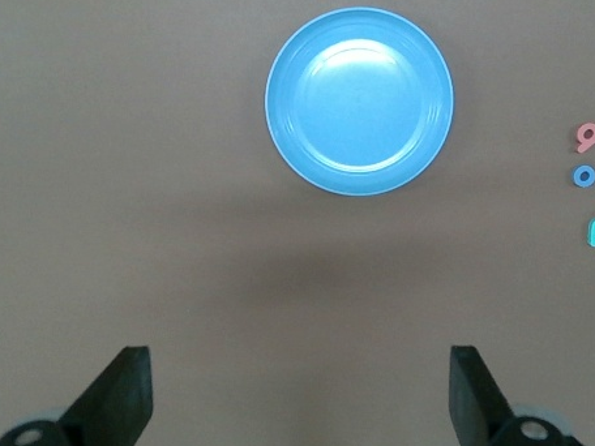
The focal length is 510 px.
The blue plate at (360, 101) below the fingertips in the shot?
No.
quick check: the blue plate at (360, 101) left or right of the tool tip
Right, judging by the image.
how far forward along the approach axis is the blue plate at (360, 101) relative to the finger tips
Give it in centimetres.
Still 39.7 cm.
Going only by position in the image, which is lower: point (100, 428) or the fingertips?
In the image, point (100, 428) appears lower than the fingertips.
